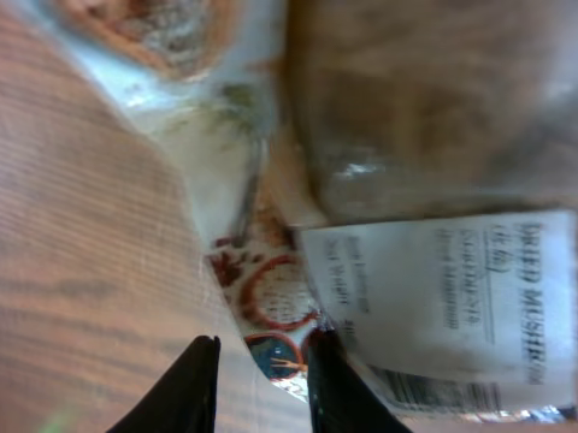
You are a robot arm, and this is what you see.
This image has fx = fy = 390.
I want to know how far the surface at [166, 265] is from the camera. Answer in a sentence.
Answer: From the viewpoint of this photo, the surface at [166, 265] is 11.3 cm away.
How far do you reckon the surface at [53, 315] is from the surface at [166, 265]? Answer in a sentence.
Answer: A string stretched from the surface at [53, 315] to the surface at [166, 265] would measure 6.1 cm.
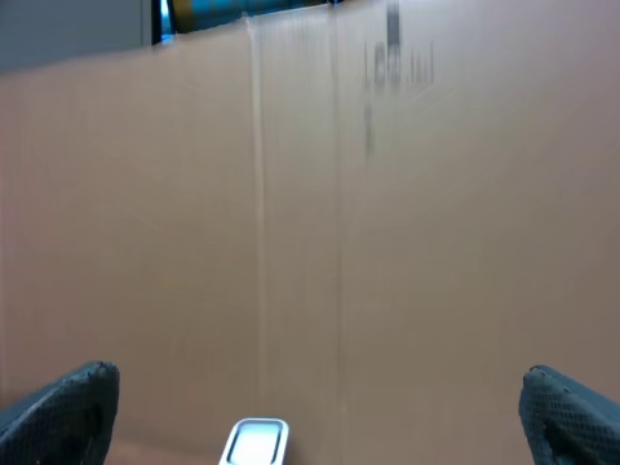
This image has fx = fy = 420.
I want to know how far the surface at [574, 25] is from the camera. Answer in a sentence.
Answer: From the viewpoint of this photo, the surface at [574, 25] is 56.0 cm away.
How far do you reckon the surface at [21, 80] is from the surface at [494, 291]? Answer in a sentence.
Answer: A string stretched from the surface at [21, 80] to the surface at [494, 291] would measure 103.0 cm.
